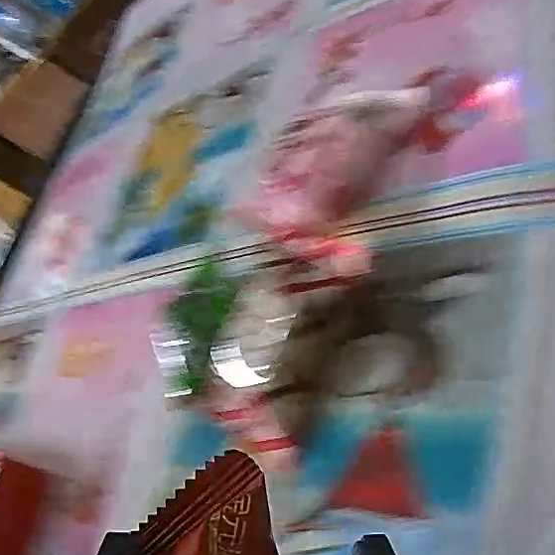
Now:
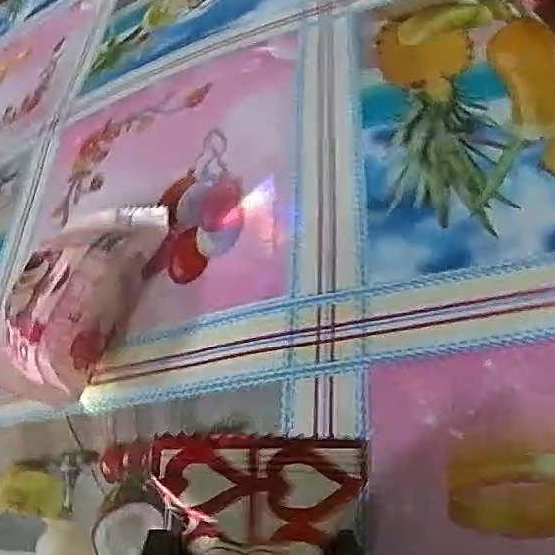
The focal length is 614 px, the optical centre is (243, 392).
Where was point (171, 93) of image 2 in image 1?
[413, 5]
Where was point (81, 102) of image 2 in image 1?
[327, 12]
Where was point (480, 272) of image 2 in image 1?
out of view
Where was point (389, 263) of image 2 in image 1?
out of view
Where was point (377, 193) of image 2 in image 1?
out of view
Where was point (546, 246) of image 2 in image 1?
out of view
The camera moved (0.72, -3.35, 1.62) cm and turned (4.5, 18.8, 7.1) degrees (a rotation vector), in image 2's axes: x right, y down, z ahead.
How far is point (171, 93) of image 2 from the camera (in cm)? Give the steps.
In image 1: (413, 5)
Lens distortion: too large to triangulate
Estimated depth ≈ 23.0 cm
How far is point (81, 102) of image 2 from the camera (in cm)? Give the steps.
In image 1: (327, 12)
Lens distortion: too large to triangulate
Estimated depth ≈ 27.0 cm
